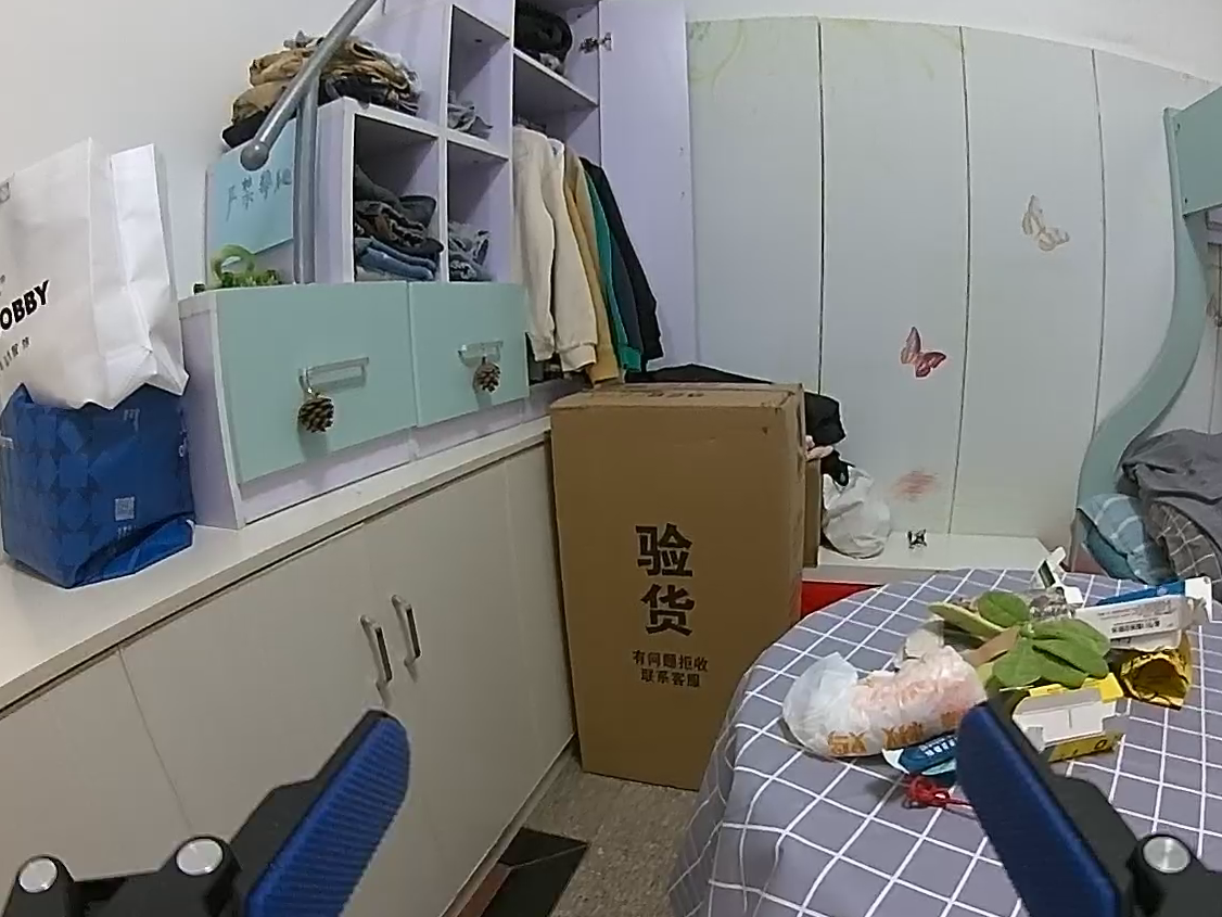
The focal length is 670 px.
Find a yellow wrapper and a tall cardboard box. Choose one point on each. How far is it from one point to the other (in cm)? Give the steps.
Yellow wrapper: pixel (1159, 678), depth: about 42.5 cm
Tall cardboard box: pixel (676, 487), depth: about 119.4 cm
Offset in the image plane: about 43.4 cm
Depth offset = 119.4 - 42.5 = 76.9 cm
Straight-line distance = sqrt(offset in the image plane^2 + depth offset^2) = sqrt(43.4^2 + 76.9^2) = 88.3 cm
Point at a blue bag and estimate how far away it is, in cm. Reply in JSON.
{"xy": [134, 517], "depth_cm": 58.0}
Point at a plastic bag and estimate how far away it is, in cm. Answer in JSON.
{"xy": [839, 712], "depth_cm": 40.0}
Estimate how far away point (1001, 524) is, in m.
1.74
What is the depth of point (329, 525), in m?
0.73
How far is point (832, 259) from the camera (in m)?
1.66
